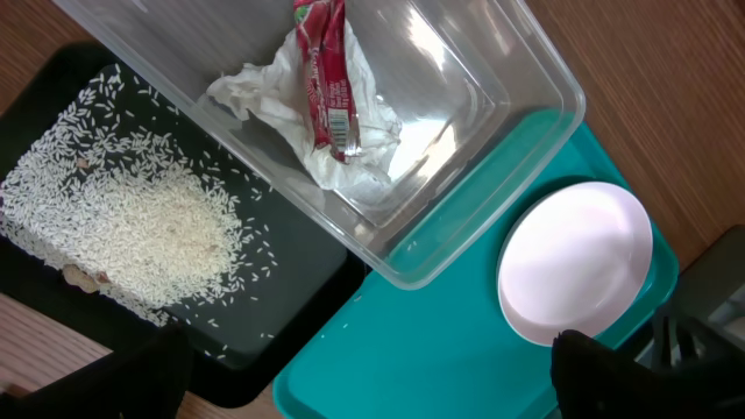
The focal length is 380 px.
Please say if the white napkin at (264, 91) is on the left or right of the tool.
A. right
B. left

B

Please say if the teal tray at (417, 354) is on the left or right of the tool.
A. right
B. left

A

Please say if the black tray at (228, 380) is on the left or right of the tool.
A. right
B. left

B

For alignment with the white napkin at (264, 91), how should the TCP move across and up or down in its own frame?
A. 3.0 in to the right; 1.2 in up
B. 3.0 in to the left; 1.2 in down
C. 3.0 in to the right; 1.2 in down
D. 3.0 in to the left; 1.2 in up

D

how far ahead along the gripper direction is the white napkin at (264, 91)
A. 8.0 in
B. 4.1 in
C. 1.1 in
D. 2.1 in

A

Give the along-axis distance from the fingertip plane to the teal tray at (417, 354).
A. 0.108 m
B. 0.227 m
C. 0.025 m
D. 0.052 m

B

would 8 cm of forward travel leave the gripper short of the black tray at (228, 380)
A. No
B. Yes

B

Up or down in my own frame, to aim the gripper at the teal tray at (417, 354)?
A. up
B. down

B

